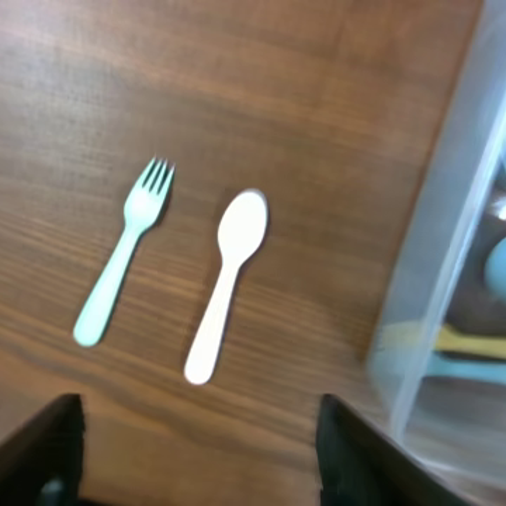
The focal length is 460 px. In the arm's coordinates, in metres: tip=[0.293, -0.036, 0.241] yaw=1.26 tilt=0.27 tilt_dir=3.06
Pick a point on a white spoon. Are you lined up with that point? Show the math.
White spoon: at (245, 219)
Spot straight below the gripper: (224, 236)
Error right in the image: about 0.015 m
Error up in the image: about 0.013 m
Image right, in the arm's axes = (cos(yaw), sin(yaw)) = (cos(1.26), sin(1.26)) = (0.306, 0.952)
Image up, in the arm's axes = (-sin(yaw), cos(yaw)) = (-0.952, 0.306)
Move = error right * image right + error up * image up = 0.015 * (0.306, 0.952) + 0.013 * (-0.952, 0.306) = (-0.008, 0.018) m
Goal = tip + move = (0.293, -0.036) + (-0.008, 0.018) = (0.285, -0.018) m
Length of the move = sqrt((-0.008)^2 + 0.018^2) = 0.01970 m
Lined up (within 0.02 m)? 0.01970 < 0.02, so yes
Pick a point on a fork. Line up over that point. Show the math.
Fork: at (148, 194)
Spot straight below the gripper: (224, 236)
Error right in the image: about -0.056 m
Error up in the image: about 0.031 m
Image right, in the arm's axes = (cos(yaw), sin(yaw)) = (cos(1.26), sin(1.26)) = (0.306, 0.952)
Image up, in the arm's axes = (-sin(yaw), cos(yaw)) = (-0.952, 0.306)
Move = error right * image right + error up * image up = -0.056 * (0.306, 0.952) + 0.031 * (-0.952, 0.306) = (-0.047, -0.044) m
Goal = tip + move = (0.293, -0.036) + (-0.047, -0.044) = (0.246, -0.080) m
Length of the move = sqrt((-0.047)^2 + (-0.044)^2) = 0.064 m
Already lined up (within 0.02 m)? 0.064 >= 0.02, so no
